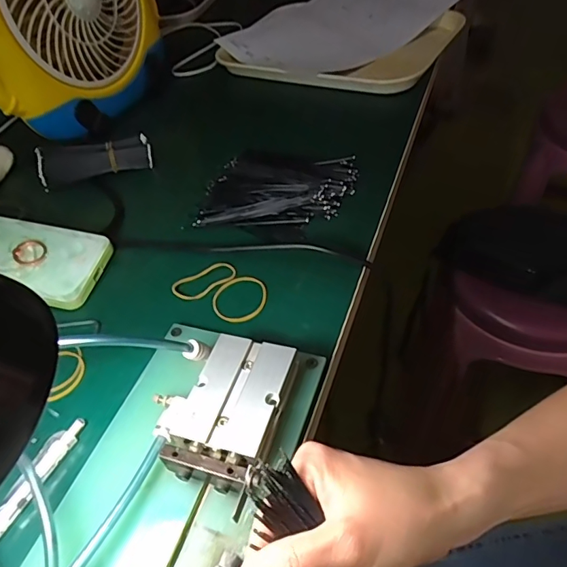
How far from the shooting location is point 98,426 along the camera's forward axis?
0.32 m

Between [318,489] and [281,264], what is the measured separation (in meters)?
0.20

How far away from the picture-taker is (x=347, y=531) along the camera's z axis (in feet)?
0.71

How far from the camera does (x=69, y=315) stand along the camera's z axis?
393 mm

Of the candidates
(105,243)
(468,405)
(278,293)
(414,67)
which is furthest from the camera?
(468,405)

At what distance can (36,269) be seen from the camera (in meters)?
0.41

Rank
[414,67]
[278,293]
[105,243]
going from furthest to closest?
[414,67] > [105,243] > [278,293]

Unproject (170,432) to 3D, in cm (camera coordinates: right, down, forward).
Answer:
(-6.6, 8.7, 28.3)

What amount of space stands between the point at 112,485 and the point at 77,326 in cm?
14.8

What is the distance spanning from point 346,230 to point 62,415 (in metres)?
0.27

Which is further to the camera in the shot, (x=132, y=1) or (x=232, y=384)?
(x=132, y=1)

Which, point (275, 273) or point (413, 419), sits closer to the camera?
point (275, 273)

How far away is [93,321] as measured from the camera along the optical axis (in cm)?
38.7

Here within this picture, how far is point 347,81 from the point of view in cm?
58.2

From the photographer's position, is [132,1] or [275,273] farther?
[132,1]

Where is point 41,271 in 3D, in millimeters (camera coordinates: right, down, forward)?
(-205, -10, 410)

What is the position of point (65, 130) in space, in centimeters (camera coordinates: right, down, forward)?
(-25.6, -18.0, 56.8)

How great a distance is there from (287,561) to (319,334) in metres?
0.16

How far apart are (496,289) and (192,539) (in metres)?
0.60

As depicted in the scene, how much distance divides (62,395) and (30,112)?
35.3cm

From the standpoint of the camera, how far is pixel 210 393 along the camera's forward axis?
0.30 metres

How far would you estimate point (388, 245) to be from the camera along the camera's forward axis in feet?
4.21

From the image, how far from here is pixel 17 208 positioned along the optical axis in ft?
1.65
